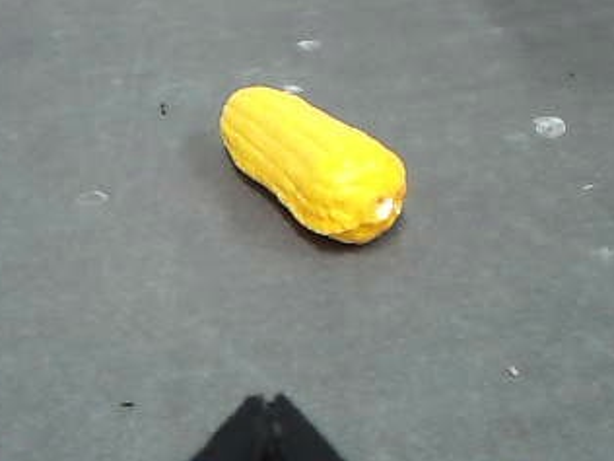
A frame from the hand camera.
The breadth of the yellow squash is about 4.5cm.
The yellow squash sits 35.7cm from the camera.
